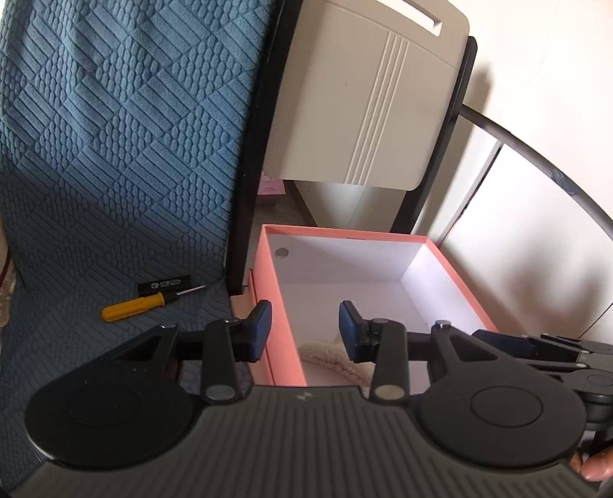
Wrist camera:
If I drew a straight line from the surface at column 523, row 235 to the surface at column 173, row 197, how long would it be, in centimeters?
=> 58.6 cm
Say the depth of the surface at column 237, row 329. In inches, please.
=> 4.1 in
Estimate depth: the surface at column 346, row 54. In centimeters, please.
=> 29.9 cm
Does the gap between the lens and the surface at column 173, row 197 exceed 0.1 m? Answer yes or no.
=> yes
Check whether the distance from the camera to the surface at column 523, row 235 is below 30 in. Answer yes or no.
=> yes
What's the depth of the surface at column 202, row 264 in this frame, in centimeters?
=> 40.6 cm
